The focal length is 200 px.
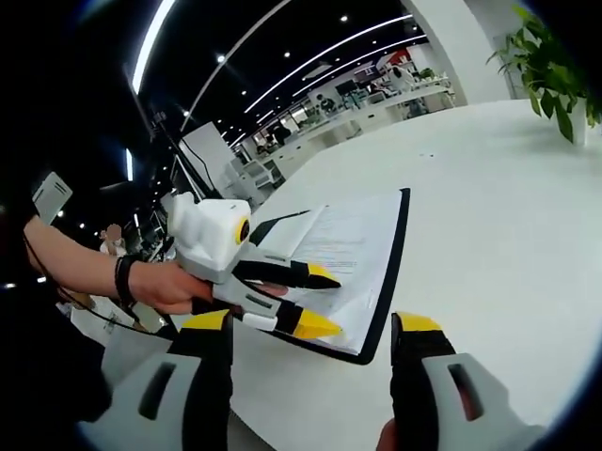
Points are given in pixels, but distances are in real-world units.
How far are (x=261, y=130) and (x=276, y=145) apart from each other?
0.866m

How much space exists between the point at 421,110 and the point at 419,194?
4511 millimetres

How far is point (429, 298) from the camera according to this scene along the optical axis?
171mm

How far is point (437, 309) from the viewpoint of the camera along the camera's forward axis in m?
0.156

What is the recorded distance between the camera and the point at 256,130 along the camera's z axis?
499.1 centimetres

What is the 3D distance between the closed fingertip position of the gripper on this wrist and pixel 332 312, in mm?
100

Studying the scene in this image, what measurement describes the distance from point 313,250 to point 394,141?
1.785 ft

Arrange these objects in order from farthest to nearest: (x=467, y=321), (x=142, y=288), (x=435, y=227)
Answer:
(x=435, y=227)
(x=142, y=288)
(x=467, y=321)

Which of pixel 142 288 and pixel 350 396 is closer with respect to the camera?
pixel 350 396

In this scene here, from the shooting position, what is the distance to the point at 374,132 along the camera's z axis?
2.949 feet

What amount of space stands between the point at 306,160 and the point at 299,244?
2.536 m

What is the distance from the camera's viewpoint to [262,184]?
344.9 centimetres

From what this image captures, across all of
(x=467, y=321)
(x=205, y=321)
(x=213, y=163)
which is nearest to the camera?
(x=205, y=321)

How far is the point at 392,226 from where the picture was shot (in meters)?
0.287

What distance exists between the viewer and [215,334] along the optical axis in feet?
0.216

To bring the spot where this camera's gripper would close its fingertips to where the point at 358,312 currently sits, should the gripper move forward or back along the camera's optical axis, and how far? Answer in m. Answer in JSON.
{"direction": "forward", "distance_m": 0.073}

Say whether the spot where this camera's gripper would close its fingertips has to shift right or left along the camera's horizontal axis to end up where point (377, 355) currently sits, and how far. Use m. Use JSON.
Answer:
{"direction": "right", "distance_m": 0.062}

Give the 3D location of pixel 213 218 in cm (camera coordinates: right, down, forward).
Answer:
(-8.0, -1.0, 15.5)

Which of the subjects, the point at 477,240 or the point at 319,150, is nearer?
the point at 477,240

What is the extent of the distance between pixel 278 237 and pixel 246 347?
28.5cm

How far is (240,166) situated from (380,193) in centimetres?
389.8

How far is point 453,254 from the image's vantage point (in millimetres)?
189

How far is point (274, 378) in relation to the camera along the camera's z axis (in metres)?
0.187

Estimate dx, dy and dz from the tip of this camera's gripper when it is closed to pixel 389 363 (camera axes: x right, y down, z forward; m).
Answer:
(0.071, 0.061, 0.017)

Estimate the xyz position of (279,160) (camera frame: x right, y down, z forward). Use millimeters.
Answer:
(-452, -1098, 2967)

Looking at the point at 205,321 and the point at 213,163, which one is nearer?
the point at 205,321

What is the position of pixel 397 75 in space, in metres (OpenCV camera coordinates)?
(1.862, -3.249, 2.923)
